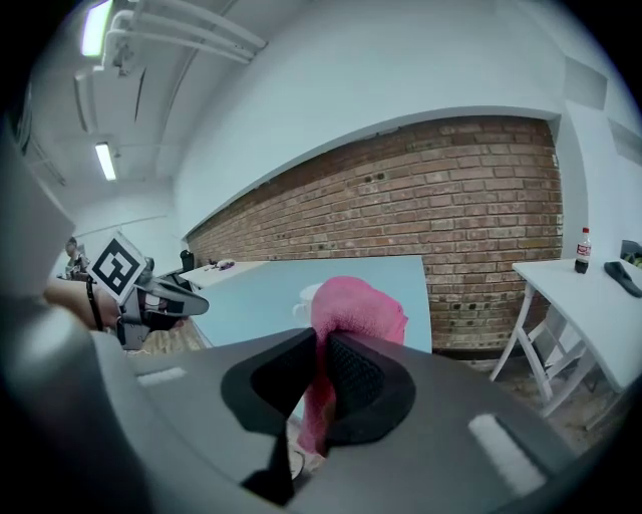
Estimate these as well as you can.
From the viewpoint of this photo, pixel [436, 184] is 584 millimeters away.
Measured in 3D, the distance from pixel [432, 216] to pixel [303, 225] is 795 millimeters.
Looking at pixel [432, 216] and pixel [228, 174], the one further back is pixel [228, 174].
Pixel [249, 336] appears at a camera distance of 337 millimeters.
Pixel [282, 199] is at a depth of 1090 millimeters.
